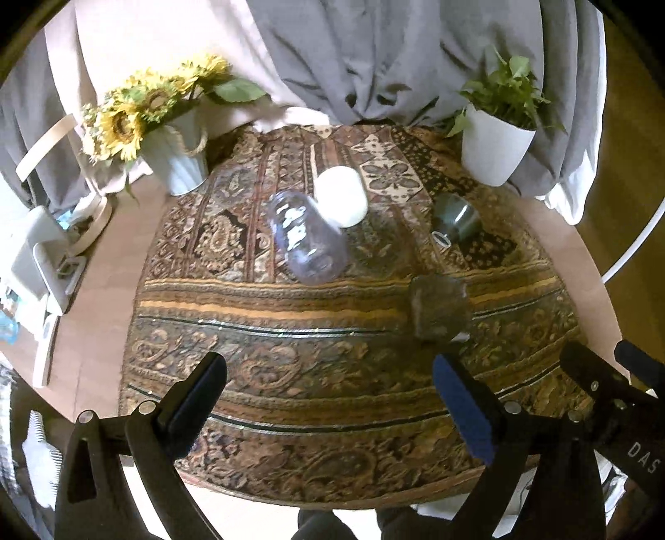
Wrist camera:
In this photo, of the dark green cup at pixel (455, 216) and the white plant pot at pixel (495, 154), the more distant one is the white plant pot.
The distance from the camera to the sunflower vase at pixel (179, 154) is 36 centimeters.
The dark green cup at pixel (455, 216) and the sunflower vase at pixel (179, 154) are 46 centimeters apart.
Taking depth into account, the patterned cloth at pixel (291, 332) and the white plant pot at pixel (495, 154) are 45 centimeters apart.
The estimated depth of the white cup at pixel (343, 195) from the camera is 31 centimeters.
